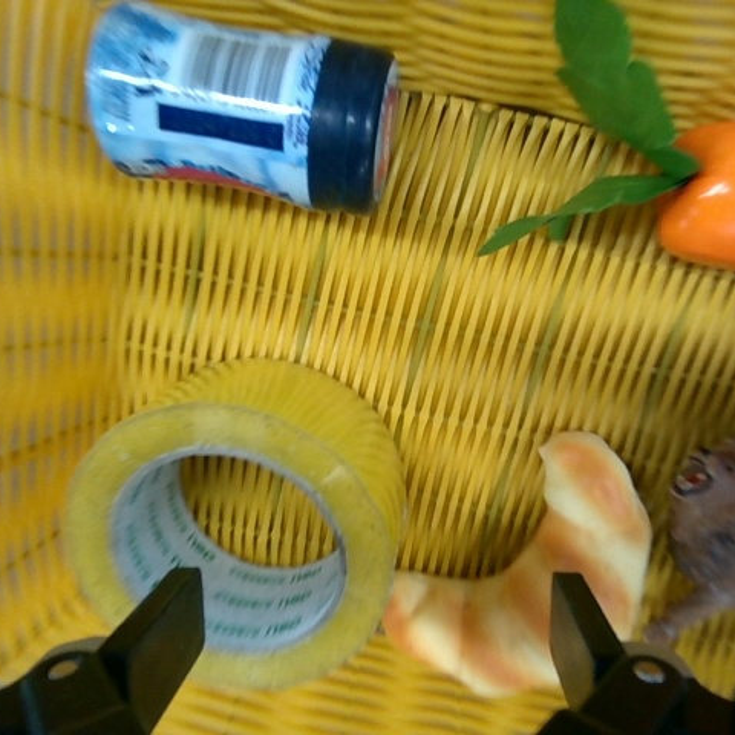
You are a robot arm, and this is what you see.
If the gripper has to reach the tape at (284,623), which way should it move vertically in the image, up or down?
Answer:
Down.
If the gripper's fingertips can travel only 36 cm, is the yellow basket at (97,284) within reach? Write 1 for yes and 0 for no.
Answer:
1
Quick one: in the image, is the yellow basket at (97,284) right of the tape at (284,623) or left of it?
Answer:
Left.
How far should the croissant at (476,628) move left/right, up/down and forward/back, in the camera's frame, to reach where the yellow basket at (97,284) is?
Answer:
Left: 14.1 cm, up: 12.9 cm, back: 0.4 cm.
